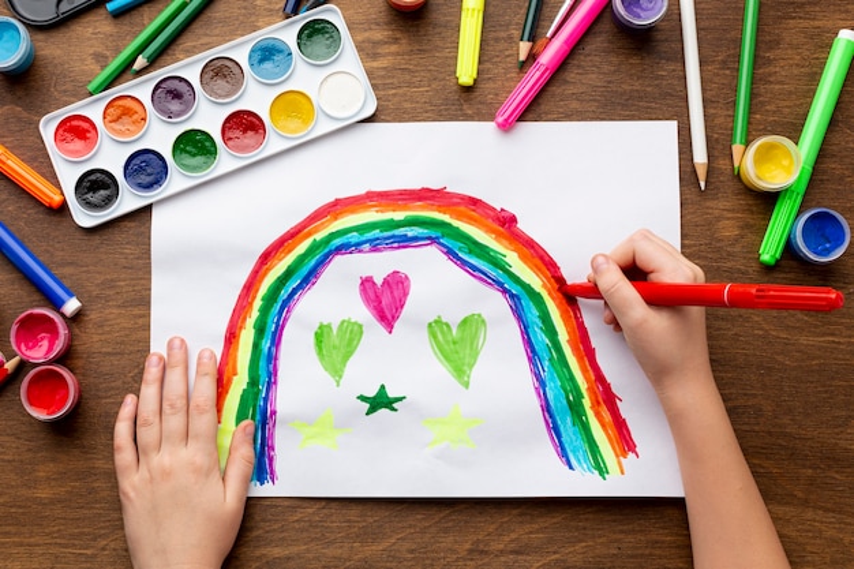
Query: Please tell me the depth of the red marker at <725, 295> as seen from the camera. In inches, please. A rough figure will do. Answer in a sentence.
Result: The red marker at <725, 295> has a depth from the camera of 23in.
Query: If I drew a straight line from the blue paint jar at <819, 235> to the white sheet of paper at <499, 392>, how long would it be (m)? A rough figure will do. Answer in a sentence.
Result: The straight-line distance between the blue paint jar at <819, 235> and the white sheet of paper at <499, 392> is 0.20m.
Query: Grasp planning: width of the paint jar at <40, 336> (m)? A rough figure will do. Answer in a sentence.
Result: The paint jar at <40, 336> is approximately 0.03m in width.
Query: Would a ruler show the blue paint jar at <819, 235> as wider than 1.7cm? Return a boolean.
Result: true
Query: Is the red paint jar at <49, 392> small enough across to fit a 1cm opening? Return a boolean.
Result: false
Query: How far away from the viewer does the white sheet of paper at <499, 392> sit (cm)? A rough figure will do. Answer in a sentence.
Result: The camera is separated from the white sheet of paper at <499, 392> by 66cm.
